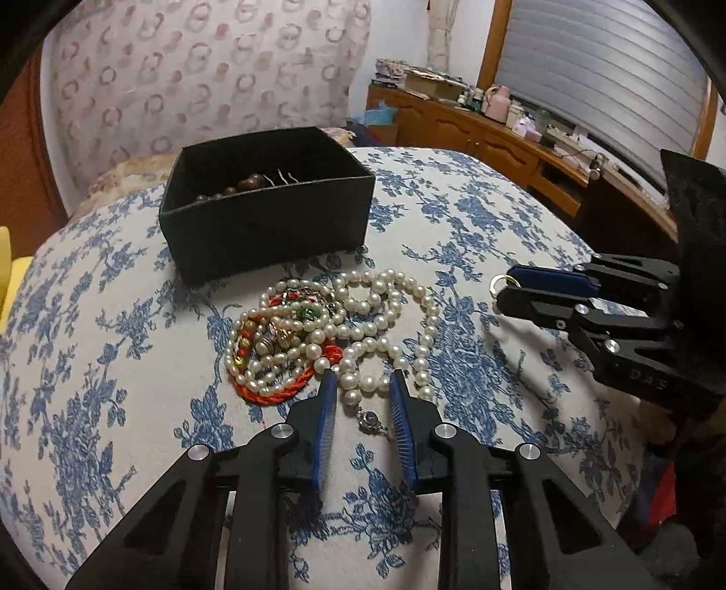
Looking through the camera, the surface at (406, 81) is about 1421 mm away.
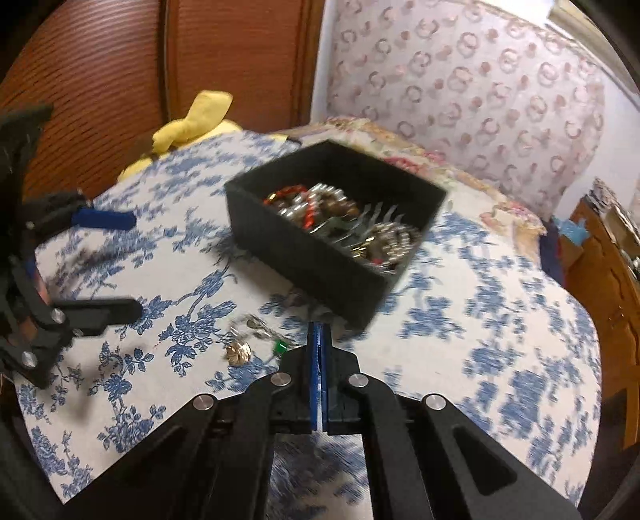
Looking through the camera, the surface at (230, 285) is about 170 mm away.
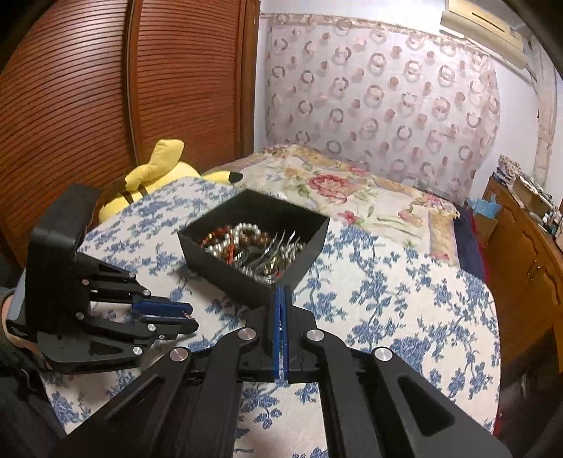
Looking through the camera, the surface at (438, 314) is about 207 mm away.
